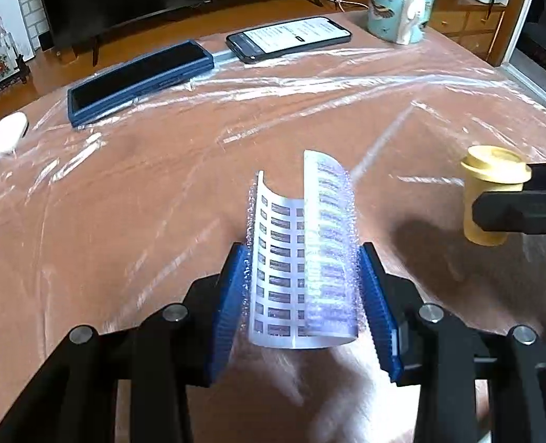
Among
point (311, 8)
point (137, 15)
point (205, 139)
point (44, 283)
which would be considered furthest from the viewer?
point (311, 8)

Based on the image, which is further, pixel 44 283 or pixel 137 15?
pixel 137 15

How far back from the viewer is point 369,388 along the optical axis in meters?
0.148

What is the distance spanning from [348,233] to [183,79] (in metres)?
0.254

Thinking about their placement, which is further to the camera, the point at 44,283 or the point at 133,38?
the point at 133,38

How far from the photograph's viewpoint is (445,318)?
0.072 m

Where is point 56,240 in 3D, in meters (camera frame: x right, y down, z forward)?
(-0.158, 0.019, 0.196)

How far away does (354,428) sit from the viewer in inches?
5.37

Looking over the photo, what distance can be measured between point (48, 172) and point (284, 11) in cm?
119.9

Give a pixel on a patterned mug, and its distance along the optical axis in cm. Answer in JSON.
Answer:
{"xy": [402, 5], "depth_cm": 29.4}

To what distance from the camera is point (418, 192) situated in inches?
8.42

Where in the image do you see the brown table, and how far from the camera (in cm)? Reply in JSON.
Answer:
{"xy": [105, 212], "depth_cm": 21.0}

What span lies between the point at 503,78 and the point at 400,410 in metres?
0.396

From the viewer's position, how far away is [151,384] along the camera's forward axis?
5.8cm

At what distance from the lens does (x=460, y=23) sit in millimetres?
1435

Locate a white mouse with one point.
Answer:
(8, 132)

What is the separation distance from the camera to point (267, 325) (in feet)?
0.320

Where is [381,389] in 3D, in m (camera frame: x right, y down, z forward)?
(0.054, 0.091, 0.146)

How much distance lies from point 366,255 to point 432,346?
4.6 cm

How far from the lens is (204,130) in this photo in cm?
25.2
